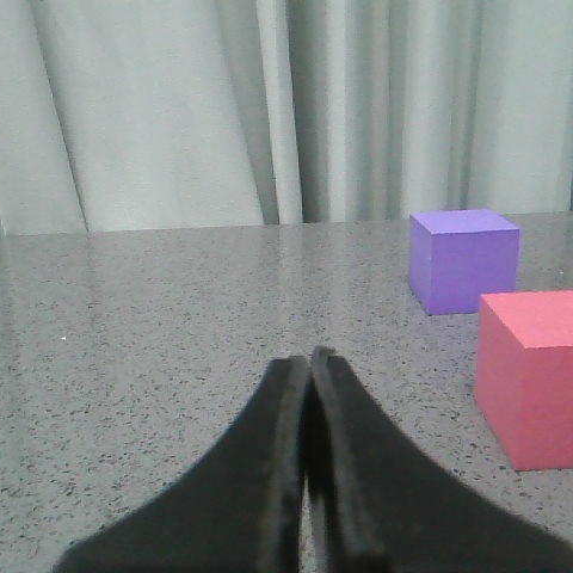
Question: Tell me how wide the purple cube is. Report lengths in inches. Reply in plain English.
Answer: The breadth of the purple cube is about 3.1 inches.

Question: Camera distance of the purple cube? Report lengths in inches. Reply in plain English.
Answer: The distance between the lens and the purple cube is 15.5 inches.

Question: How far is the red block at pixel [572, 370] from where the picture was taken? Report lengths in inches. Reply in plain English.
Answer: The depth of the red block at pixel [572, 370] is 9.3 inches.

